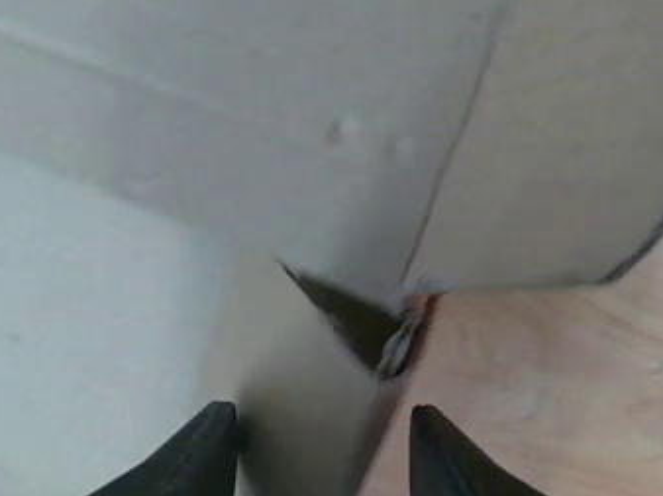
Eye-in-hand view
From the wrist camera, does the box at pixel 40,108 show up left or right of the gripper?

left

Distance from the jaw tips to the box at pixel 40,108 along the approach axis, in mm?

16 mm.

